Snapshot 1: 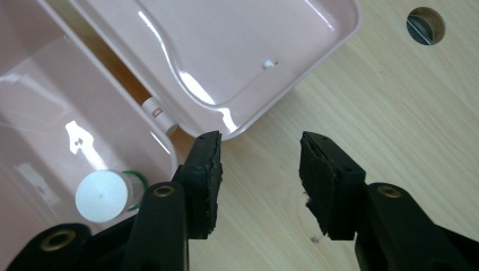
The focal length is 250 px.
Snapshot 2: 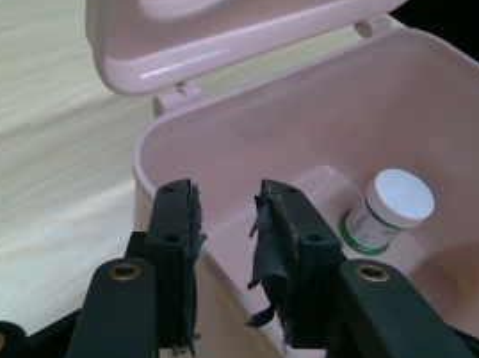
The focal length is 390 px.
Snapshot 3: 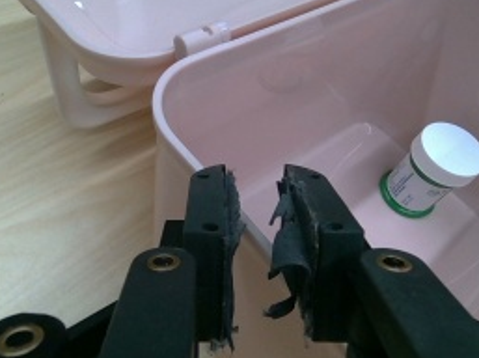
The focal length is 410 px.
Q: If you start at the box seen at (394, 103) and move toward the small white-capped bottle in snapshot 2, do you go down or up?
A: down
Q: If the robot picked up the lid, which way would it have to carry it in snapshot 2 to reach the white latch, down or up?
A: down
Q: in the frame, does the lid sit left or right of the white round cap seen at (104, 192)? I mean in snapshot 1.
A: right
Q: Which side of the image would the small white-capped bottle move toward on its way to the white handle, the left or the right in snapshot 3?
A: left
